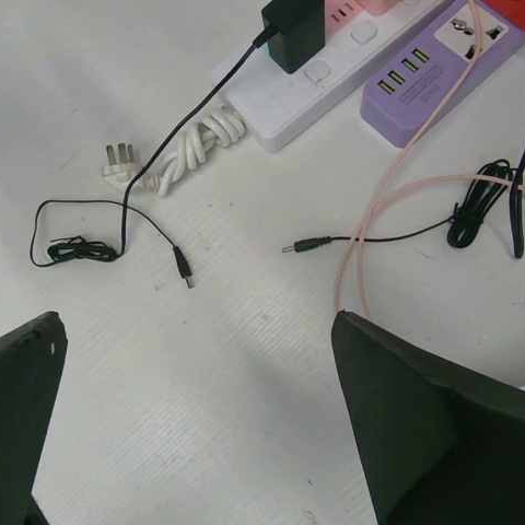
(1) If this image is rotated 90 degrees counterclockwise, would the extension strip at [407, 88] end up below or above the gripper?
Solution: above
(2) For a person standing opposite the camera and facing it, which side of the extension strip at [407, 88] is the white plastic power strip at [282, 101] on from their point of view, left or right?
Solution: right
